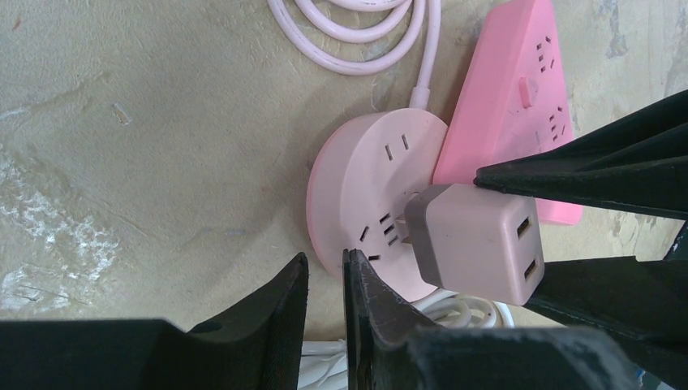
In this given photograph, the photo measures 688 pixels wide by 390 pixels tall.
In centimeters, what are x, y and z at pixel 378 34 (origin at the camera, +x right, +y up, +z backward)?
(1.6, 9.2, -19.5)

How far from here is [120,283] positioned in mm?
159

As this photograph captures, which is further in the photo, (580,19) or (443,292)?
(580,19)

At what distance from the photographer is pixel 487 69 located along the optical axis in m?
0.186

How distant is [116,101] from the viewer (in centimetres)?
15.0

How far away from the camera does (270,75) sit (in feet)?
0.583

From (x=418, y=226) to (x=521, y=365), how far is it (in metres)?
0.112

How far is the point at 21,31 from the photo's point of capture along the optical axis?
0.442 feet

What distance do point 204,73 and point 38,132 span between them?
0.230 feet

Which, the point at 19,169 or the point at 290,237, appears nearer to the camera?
the point at 19,169

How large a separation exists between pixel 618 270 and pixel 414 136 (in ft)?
0.332

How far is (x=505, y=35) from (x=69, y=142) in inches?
8.56

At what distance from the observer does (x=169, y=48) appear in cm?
15.6

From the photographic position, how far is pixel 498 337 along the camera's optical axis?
0.108 ft

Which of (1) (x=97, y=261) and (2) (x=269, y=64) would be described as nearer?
(1) (x=97, y=261)

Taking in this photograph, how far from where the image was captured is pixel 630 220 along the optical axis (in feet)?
1.143

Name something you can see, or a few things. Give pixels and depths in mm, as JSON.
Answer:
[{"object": "round pink socket hub", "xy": [365, 187], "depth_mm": 159}]

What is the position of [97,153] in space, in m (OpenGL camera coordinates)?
(-0.109, 0.019, -0.150)
